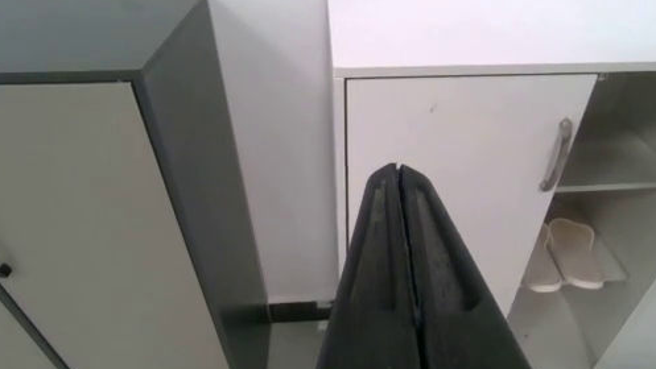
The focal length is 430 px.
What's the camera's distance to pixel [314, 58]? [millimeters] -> About 607 millimeters
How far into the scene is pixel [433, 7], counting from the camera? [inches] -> About 18.3 inches
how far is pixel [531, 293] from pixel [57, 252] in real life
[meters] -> About 0.764 meters
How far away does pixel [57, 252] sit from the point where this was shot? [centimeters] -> About 46.9 centimeters
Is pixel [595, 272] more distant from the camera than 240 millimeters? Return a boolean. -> True
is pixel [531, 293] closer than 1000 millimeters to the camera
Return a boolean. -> True
